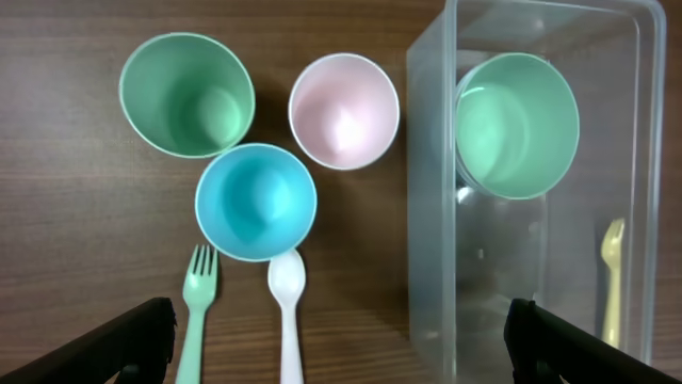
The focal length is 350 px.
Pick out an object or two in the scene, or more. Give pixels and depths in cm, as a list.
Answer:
- cups (256,201): 30.0 cm

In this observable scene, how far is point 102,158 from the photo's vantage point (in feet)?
0.904

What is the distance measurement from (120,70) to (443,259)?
11.43 inches

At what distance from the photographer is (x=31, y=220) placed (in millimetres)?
267

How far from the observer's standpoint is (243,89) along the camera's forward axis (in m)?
0.239

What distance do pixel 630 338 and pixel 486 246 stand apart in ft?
0.448

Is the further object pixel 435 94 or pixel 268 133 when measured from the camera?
pixel 268 133

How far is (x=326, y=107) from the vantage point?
0.309 m

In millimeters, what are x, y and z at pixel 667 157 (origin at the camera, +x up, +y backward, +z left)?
(42, -403, -383)

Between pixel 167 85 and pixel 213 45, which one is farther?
pixel 167 85

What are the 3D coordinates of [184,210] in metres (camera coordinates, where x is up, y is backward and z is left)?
(-0.015, -0.291, 0.133)

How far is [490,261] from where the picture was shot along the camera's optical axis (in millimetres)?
359

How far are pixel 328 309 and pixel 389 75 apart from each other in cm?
22.7

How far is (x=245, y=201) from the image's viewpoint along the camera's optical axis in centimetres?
29.8

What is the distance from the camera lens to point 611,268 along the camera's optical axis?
1.278 feet

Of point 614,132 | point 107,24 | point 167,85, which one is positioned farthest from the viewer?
point 614,132

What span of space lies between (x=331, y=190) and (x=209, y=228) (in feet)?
0.414

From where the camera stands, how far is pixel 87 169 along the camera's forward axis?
274mm
